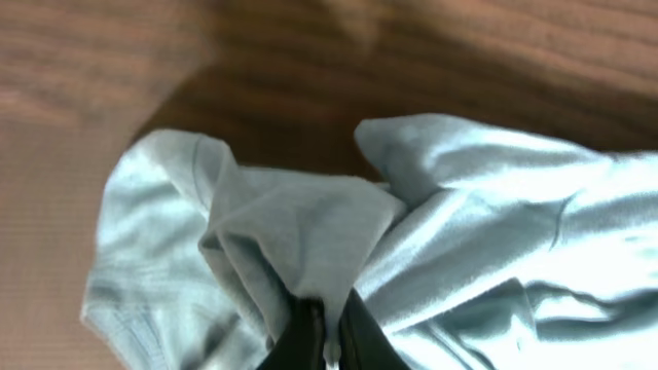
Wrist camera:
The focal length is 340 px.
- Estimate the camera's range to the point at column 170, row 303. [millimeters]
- Depth: 174mm.
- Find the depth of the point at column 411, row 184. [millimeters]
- That's 169mm.
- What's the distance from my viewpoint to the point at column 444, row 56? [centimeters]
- The camera is 16.5cm from the point at column 444, row 56.
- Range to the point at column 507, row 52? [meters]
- Around 0.170m.
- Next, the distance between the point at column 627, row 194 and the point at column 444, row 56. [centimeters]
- 13.6cm or so.
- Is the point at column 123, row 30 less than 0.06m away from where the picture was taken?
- No
